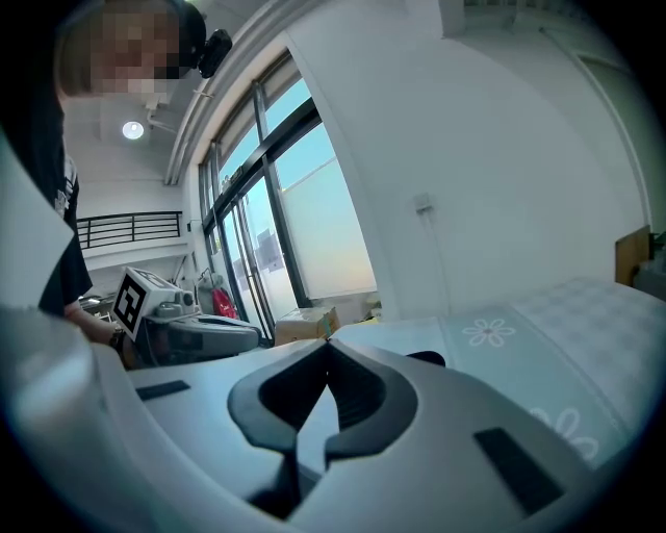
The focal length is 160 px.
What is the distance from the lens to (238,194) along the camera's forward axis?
1961mm

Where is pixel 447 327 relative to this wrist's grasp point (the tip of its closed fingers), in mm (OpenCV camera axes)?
(403, 165, 339)

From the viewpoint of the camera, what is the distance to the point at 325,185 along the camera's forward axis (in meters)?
1.332

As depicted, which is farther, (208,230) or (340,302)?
(208,230)

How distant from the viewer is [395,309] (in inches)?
33.99

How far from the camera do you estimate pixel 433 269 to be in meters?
0.746

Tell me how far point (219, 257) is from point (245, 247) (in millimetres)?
1057

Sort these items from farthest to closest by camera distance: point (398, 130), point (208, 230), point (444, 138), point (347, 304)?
point (208, 230) > point (347, 304) > point (398, 130) > point (444, 138)

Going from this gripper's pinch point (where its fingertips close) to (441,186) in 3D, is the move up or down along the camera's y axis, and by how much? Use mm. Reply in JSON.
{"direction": "up", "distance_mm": 441}

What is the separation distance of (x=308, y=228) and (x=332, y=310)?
0.803 m

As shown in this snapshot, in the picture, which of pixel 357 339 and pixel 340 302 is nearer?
pixel 357 339

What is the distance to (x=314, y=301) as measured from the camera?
65.09 inches

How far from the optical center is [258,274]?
201.3 centimetres

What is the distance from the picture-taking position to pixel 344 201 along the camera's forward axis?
4.137 feet

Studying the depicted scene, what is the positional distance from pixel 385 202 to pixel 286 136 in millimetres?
1397

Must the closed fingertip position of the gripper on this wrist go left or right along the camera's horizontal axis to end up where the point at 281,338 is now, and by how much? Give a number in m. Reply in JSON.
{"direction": "left", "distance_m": 0.412}

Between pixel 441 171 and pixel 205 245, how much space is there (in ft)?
12.806

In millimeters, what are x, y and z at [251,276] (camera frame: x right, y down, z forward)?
(-1124, 179, 2049)

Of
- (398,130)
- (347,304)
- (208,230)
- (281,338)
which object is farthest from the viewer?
(208,230)

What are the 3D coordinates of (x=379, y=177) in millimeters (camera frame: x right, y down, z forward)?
(266, -487, 806)

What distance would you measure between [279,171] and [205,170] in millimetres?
2669

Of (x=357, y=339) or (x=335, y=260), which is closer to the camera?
(x=357, y=339)

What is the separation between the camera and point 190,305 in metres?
0.175

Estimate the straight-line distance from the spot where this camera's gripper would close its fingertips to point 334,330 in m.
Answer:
1.174

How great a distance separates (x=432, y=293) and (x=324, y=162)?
1364 millimetres

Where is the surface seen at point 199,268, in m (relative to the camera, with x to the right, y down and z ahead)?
(-2.701, 0.092, 2.649)

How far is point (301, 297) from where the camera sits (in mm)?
1652
